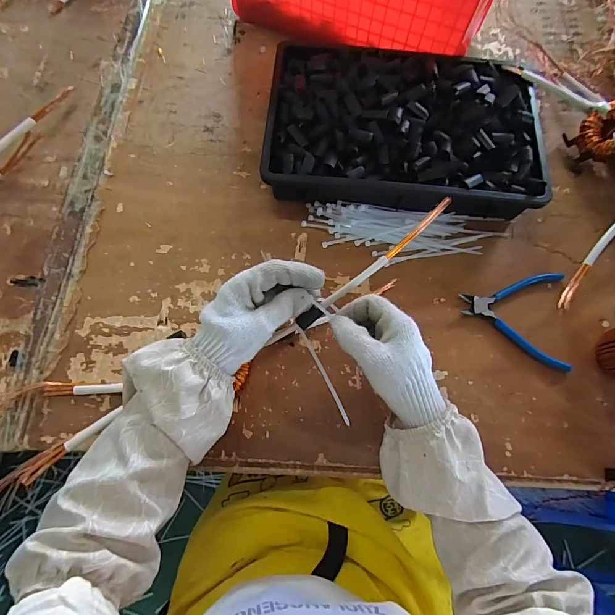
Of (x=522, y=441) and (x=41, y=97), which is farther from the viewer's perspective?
(x=41, y=97)

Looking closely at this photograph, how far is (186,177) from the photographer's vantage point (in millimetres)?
522

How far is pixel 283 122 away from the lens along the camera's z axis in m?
0.48

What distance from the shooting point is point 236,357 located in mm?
339

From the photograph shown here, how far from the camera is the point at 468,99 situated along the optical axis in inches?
19.70

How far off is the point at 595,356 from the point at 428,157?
0.33 m

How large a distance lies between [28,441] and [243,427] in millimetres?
230

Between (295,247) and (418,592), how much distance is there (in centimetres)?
43.4

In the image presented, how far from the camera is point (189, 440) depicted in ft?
1.08

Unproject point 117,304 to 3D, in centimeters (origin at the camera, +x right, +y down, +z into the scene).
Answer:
(-23.5, -0.4, 45.5)

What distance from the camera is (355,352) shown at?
1.115 ft

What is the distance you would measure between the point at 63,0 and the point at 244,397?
0.74 metres

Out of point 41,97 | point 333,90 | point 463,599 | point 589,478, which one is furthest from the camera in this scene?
point 41,97

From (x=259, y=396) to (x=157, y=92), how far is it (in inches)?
19.45

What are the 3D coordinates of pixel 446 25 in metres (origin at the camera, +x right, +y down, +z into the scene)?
(0.193, -0.391, 0.509)

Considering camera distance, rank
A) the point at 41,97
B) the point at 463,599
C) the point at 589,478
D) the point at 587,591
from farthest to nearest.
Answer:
1. the point at 41,97
2. the point at 589,478
3. the point at 463,599
4. the point at 587,591

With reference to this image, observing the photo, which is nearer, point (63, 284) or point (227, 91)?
point (63, 284)

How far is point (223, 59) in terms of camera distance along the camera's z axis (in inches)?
23.61

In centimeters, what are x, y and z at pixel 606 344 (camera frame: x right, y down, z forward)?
(36.0, 4.5, 44.3)

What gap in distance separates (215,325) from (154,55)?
1.730ft

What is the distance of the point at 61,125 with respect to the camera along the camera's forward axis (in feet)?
1.75

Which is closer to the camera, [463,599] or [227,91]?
[463,599]

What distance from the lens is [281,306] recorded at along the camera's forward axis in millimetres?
346
